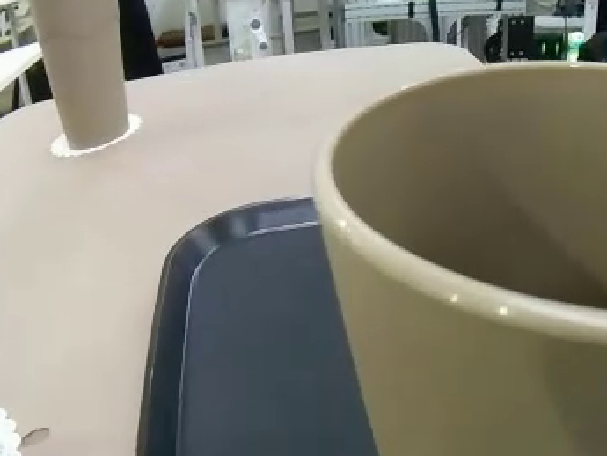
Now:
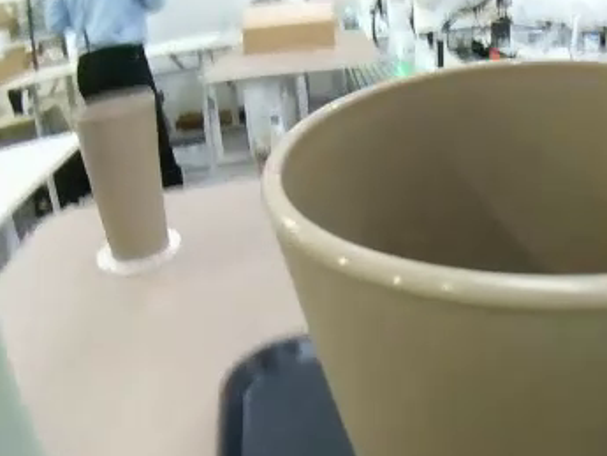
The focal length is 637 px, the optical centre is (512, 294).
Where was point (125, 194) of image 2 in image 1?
[81, 71]
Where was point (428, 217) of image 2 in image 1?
moved
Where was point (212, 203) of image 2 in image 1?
[179, 88]
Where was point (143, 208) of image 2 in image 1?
[99, 85]
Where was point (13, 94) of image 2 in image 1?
out of view
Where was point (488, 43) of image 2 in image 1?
out of view
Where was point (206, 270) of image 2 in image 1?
[166, 148]
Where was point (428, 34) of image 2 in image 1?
out of view
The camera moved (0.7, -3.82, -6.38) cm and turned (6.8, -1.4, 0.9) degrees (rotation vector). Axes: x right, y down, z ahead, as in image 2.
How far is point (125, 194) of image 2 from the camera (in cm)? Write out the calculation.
In image 1: (81, 71)
Lens distortion: too large to triangulate
Depth by eye ≈ 52.8 cm
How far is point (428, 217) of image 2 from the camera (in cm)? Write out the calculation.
In image 1: it moved, so can't triangulate
Depth by eye ≈ 11.7 cm
